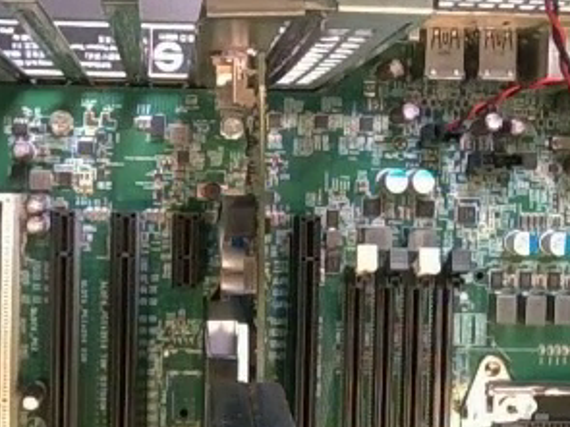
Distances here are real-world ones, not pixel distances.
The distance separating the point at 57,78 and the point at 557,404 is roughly 206 mm.
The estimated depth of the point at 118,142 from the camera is 256 mm.
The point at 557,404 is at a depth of 279 mm.
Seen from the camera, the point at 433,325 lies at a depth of 269 mm.
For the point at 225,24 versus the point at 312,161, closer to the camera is the point at 225,24.
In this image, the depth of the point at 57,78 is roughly 245 mm.
